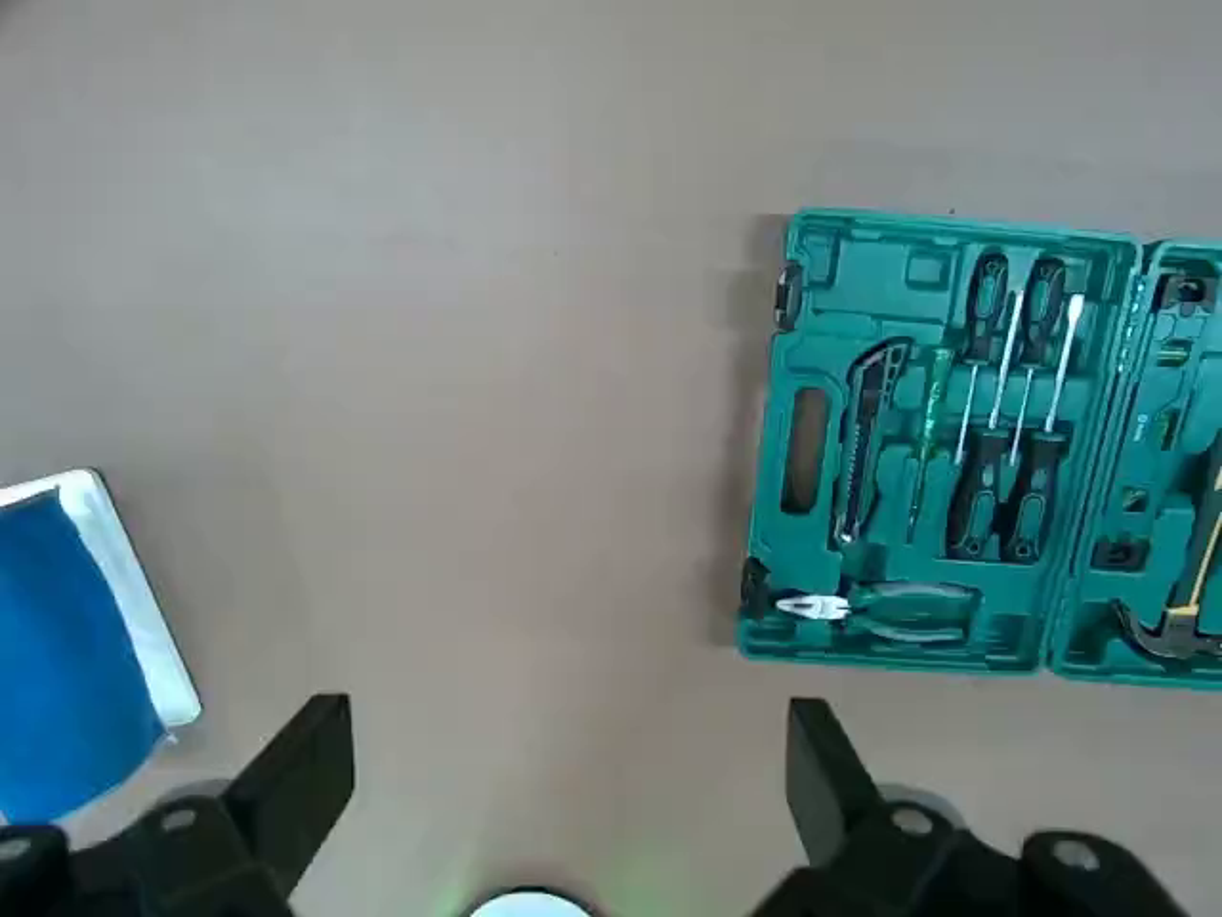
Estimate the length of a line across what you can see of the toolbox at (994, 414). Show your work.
Real span ≈ 35.4 cm
Edge pixels: (978, 671), (1007, 226)
Span in the image = sqrt((1007 - 978)^2 + (671 - 226)^2) = 446 px
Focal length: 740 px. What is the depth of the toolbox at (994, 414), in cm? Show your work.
Depth = focal length * real span / span in the image = 740 * 35.4 / 446 = 58.7 cm
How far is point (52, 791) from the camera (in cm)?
53.7
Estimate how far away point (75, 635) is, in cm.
55.9
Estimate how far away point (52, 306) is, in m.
0.578
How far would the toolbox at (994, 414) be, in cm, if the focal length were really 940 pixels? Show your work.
Depth = focal length * real span / span in the image = 940 * 35.4 / 446 = 74.6 cm
